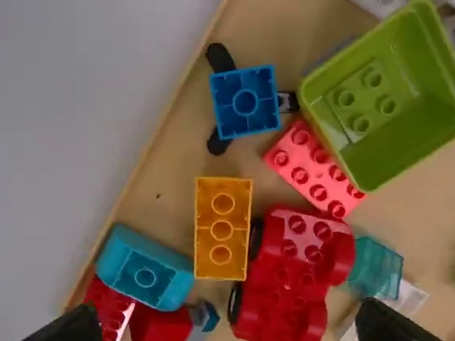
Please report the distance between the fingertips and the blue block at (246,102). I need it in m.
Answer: 0.114 m.
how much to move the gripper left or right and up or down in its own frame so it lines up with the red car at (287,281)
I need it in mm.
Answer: Right 37 mm, down 62 mm.
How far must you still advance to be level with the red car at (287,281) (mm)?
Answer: 90 mm.
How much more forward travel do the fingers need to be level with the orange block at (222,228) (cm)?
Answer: 9.8 cm.
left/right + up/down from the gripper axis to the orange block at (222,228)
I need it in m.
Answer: Left 0.004 m, down 0.028 m.
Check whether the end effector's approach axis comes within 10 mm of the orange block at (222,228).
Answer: No.
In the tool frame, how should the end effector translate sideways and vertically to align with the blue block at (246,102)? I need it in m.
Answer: Right 0.009 m, up 0.045 m.
